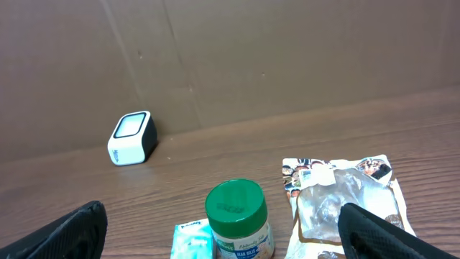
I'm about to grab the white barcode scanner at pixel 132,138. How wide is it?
11.6 cm.
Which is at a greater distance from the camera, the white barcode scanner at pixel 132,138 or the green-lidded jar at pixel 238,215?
The white barcode scanner.
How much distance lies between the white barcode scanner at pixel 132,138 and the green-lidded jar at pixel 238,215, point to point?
39.0 cm.
